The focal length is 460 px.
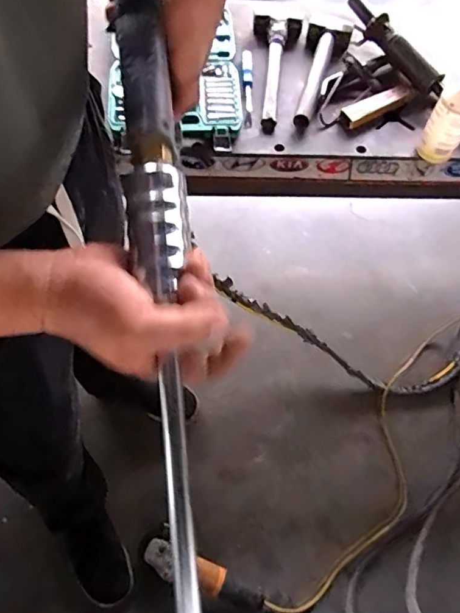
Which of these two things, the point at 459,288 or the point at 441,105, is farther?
the point at 459,288

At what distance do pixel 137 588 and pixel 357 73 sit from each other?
1187 mm

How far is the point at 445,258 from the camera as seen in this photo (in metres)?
1.494

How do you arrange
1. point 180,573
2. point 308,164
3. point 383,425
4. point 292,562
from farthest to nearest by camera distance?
point 383,425, point 292,562, point 308,164, point 180,573

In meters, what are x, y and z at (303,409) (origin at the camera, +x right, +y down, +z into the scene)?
(0.197, 0.277, 1.224)

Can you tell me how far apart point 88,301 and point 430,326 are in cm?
126.0

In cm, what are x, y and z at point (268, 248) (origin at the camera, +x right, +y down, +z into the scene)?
(12.3, -18.2, 145.6)

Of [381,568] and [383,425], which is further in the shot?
[383,425]

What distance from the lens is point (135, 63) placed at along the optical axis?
350mm

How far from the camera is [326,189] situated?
101.3 cm

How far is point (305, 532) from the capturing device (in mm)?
1102

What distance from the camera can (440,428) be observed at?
3.985 feet

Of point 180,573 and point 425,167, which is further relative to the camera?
point 425,167

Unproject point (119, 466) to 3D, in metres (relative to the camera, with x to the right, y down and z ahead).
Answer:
(-0.261, 0.381, 1.102)

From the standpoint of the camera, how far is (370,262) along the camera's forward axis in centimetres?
147.6

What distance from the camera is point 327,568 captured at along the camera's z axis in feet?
3.487

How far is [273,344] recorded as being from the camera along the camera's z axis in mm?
1264

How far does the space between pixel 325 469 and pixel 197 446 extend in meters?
0.338

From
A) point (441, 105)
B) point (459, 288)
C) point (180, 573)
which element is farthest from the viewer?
point (459, 288)

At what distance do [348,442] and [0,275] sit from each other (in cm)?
108.5

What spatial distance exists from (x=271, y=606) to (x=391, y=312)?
2.773 ft

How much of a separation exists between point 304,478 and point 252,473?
0.136 m

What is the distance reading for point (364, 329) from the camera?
1346 millimetres
